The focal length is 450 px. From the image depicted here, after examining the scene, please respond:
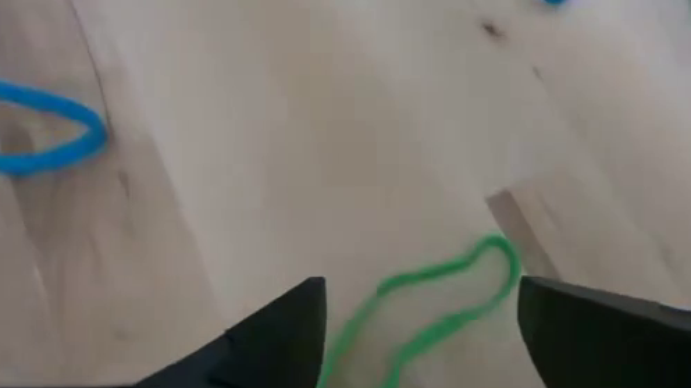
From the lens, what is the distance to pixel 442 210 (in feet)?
0.478

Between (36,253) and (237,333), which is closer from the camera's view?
(237,333)

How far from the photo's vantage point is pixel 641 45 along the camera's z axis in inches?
6.73

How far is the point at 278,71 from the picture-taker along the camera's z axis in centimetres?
16.3

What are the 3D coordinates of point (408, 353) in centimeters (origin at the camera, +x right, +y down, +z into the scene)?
(1.9, 4.7, 13.0)

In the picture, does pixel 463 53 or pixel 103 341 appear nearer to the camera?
pixel 103 341

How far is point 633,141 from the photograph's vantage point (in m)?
0.156

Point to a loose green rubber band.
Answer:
(410, 328)

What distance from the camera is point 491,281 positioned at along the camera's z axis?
5.42 inches

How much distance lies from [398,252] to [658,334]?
82mm

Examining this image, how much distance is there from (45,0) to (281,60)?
0.087 metres

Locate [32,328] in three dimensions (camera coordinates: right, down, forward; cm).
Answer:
(-8.8, 3.8, 13.2)

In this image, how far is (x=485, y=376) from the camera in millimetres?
128

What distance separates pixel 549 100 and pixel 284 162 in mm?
98

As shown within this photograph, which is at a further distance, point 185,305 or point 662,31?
point 662,31

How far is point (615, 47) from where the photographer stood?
17.0 centimetres

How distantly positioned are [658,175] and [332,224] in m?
0.116

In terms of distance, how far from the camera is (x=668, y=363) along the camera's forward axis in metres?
0.059
